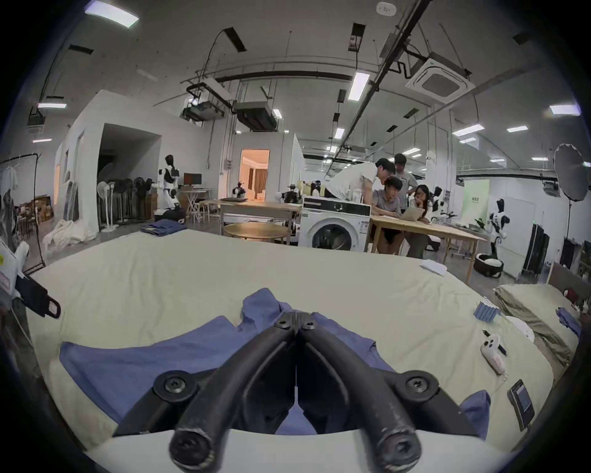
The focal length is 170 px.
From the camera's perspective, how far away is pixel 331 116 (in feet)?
23.405

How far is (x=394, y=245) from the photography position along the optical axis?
202.0 cm

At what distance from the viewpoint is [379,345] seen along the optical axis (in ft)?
1.041

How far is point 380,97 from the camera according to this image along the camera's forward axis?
188.97 inches

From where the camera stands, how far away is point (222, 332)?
31.4 cm

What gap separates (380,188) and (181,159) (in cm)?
547.9

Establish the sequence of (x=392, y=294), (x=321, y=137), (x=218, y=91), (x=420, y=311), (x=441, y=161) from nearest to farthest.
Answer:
(x=420, y=311) → (x=392, y=294) → (x=218, y=91) → (x=441, y=161) → (x=321, y=137)

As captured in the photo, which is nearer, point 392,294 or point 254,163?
point 392,294

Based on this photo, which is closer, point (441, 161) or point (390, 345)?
point (390, 345)

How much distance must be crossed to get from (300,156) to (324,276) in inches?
317.03

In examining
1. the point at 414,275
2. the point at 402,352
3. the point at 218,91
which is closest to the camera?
the point at 402,352

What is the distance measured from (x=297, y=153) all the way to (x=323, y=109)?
2.727 metres

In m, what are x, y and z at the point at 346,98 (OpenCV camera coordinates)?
(2.066, -5.658, 5.503)

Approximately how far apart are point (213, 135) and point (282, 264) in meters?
6.491

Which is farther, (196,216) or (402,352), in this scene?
(196,216)

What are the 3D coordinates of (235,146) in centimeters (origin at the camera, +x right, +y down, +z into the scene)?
(-229.7, -342.9, 587.5)

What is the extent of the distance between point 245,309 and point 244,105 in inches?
228.25

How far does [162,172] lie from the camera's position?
2.769 meters

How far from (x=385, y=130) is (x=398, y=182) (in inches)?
318.56

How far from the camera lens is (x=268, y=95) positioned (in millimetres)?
5646

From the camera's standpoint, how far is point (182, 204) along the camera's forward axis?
3.904 metres

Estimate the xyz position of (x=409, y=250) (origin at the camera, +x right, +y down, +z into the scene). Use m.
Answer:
(1.544, 0.191, 2.041)

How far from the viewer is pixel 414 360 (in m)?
0.259
